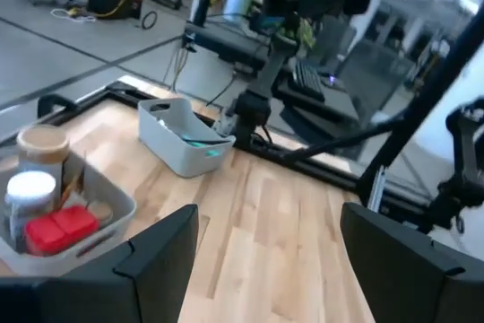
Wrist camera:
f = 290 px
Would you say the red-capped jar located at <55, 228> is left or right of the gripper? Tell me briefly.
Left!
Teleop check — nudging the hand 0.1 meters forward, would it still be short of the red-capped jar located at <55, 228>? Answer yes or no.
Yes.
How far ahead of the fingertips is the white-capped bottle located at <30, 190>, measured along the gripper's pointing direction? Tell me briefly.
0.193 meters in the pointing direction.
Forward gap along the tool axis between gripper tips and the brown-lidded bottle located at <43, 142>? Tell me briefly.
0.270 meters or so.
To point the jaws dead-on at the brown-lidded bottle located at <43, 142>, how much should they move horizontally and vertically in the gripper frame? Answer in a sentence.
You'd move 0.277 meters left and 0.047 meters down.
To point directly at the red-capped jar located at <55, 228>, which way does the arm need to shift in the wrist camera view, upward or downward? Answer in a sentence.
Camera frame says down.
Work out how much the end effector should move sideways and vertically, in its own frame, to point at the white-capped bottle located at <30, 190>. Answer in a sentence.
Shift 0.249 meters left and 0.081 meters down.
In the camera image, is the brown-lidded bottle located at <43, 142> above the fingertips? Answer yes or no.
Yes.
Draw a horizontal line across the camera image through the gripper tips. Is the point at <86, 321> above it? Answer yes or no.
No.
